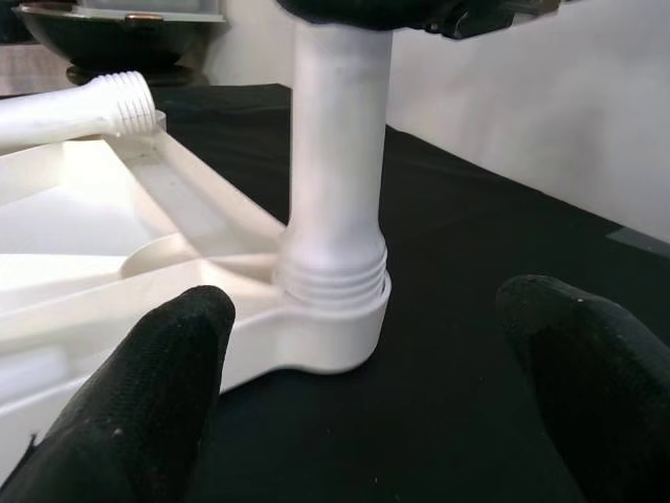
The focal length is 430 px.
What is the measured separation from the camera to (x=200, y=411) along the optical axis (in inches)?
3.06

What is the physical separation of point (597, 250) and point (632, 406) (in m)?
0.343

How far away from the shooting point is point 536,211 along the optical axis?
0.423m

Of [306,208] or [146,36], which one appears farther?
[146,36]

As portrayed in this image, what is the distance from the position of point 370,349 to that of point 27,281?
174 mm

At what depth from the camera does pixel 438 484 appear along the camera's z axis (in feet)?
0.544

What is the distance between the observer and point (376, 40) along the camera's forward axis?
0.151m

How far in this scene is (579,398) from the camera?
7.3 cm

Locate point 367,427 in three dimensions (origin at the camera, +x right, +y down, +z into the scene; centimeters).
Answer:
(1.3, 7.8, 18.8)

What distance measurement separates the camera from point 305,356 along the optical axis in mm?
202

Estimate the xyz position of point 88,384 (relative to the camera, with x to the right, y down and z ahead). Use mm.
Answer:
(-37, 20, 64)

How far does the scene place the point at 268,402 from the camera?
19.4cm

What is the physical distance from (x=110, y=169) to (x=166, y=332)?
12.77 inches

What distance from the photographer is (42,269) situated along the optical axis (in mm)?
224

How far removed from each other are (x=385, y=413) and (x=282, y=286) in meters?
0.074

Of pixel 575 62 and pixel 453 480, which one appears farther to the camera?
pixel 575 62

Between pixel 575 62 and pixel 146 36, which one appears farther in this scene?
pixel 146 36

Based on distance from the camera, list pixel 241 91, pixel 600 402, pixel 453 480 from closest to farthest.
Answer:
pixel 600 402, pixel 453 480, pixel 241 91

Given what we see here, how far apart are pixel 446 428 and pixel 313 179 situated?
122mm

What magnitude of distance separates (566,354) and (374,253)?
0.122 metres

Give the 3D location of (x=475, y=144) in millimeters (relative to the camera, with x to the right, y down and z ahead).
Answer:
(161, -121, 508)

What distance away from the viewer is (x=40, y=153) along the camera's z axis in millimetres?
326

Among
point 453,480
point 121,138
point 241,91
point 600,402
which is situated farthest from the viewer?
point 241,91
